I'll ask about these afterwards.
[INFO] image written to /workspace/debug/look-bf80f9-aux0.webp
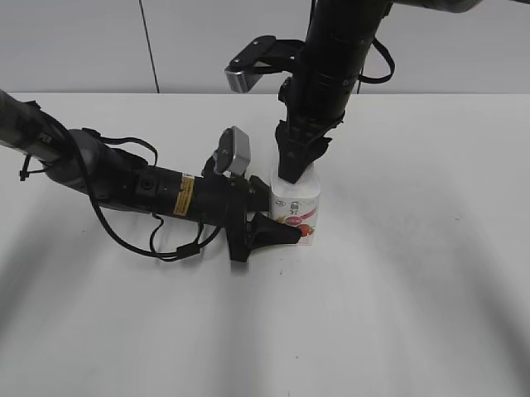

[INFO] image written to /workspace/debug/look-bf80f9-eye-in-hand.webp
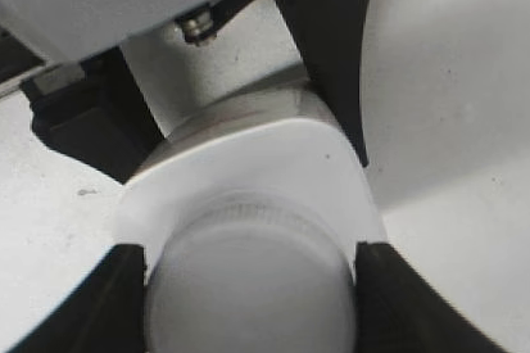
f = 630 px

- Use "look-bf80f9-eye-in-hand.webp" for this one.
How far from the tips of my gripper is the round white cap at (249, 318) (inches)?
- about 0.7 inches
